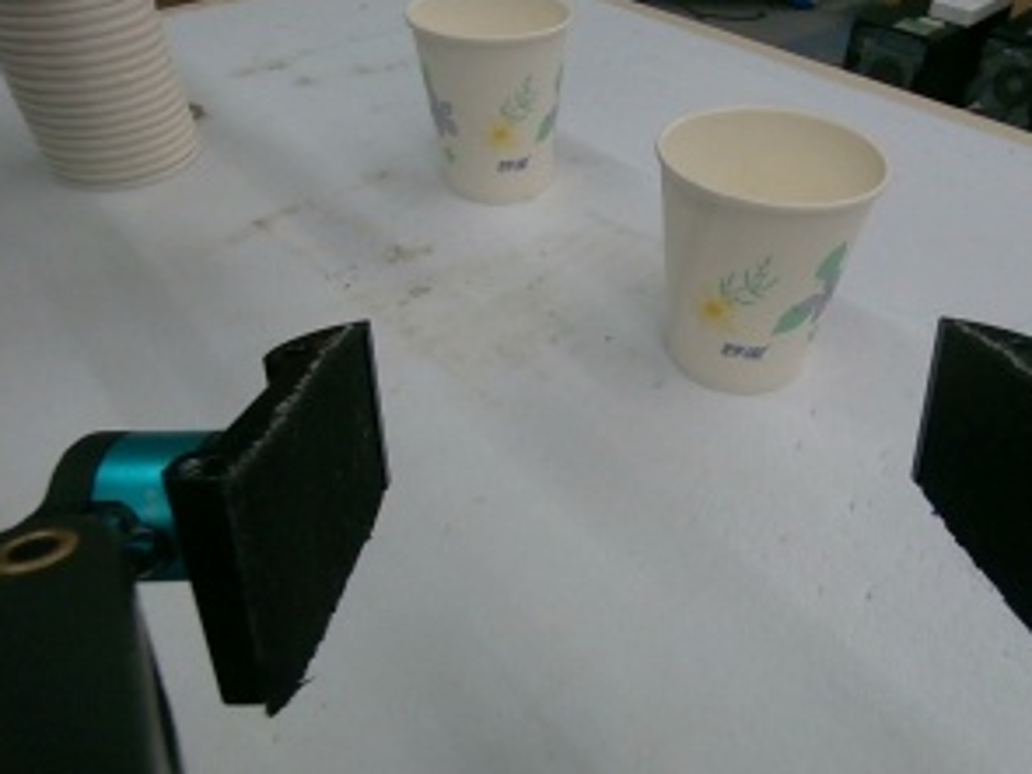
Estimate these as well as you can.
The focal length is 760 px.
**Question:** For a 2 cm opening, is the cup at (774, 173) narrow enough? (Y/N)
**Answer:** N

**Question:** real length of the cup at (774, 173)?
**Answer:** 9.6 cm

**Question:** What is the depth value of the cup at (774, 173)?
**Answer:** 27.0 cm

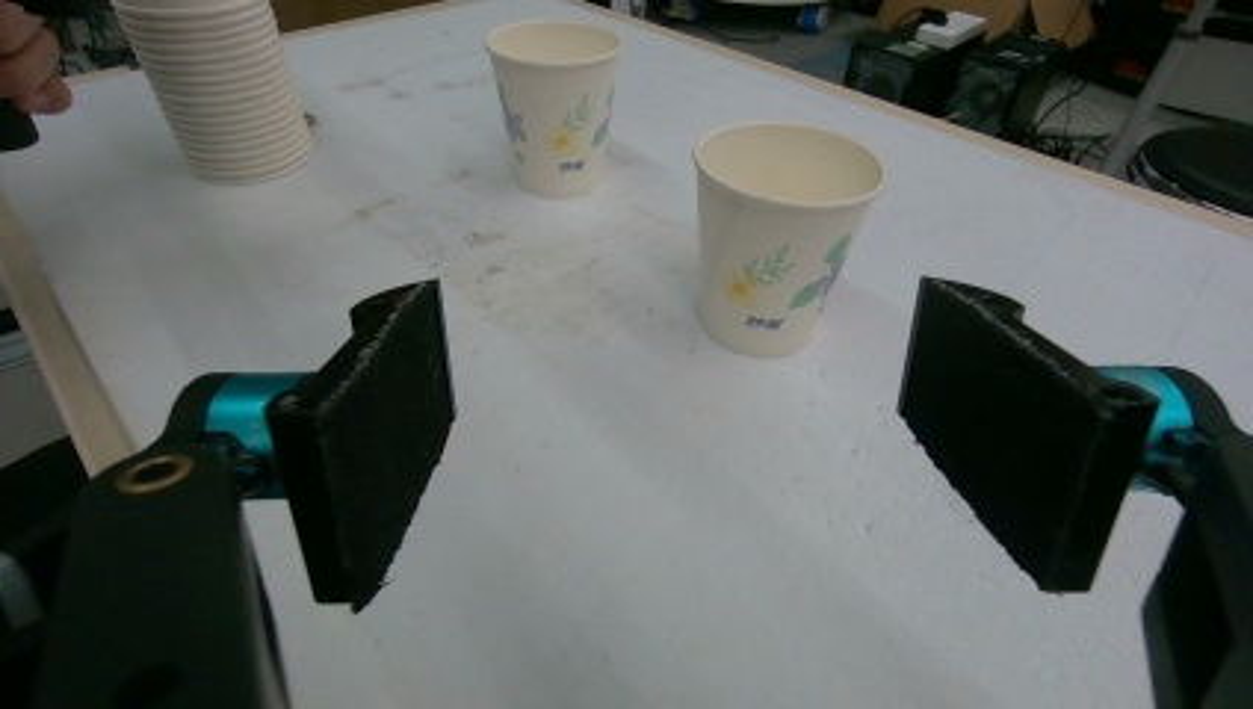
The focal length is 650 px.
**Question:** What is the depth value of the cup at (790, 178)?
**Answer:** 27.5 cm

